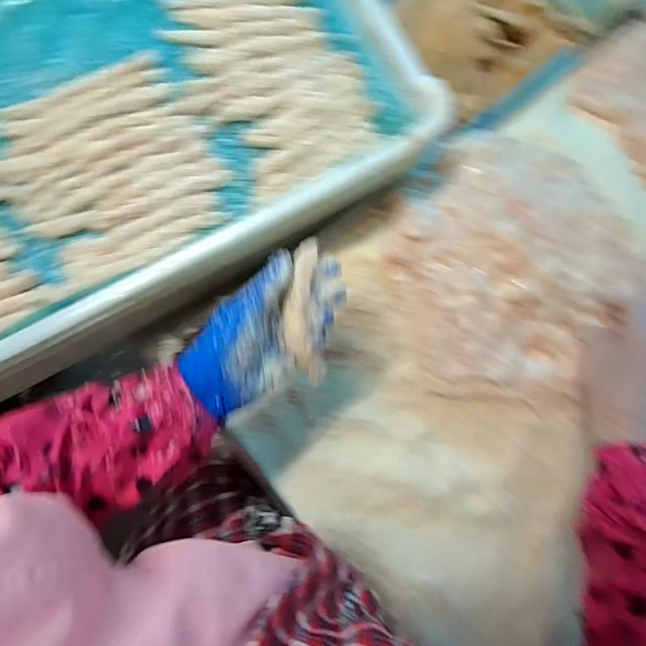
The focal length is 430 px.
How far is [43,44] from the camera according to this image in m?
0.419

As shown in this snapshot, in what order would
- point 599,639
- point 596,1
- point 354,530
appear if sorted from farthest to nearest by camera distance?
point 596,1, point 354,530, point 599,639

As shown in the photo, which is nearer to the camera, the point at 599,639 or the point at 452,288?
the point at 599,639

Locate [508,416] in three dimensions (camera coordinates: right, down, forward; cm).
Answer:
(18.9, 9.5, 45.7)

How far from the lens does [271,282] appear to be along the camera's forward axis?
325 mm

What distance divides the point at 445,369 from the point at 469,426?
2.57 inches

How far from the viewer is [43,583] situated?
0.196m

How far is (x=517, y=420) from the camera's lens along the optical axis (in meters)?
0.456

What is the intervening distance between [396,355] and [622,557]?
24.3 cm

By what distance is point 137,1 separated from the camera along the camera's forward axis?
1.382ft

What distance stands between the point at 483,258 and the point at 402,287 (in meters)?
0.086

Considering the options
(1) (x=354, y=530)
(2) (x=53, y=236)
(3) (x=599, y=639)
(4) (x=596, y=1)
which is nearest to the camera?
(3) (x=599, y=639)

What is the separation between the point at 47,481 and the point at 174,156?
0.969 ft

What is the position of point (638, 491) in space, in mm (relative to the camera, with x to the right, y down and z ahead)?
(239, 127, 344)

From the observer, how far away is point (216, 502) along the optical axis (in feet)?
1.438

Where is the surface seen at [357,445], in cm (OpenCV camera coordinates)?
(3.6, 13.1, 47.4)

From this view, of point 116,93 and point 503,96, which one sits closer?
point 116,93

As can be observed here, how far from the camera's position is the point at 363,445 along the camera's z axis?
47.4cm

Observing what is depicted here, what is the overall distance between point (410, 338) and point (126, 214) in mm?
311

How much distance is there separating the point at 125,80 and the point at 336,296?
313 millimetres

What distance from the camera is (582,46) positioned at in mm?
530

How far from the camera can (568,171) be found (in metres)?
0.477

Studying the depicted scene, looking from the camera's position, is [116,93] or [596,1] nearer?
[116,93]
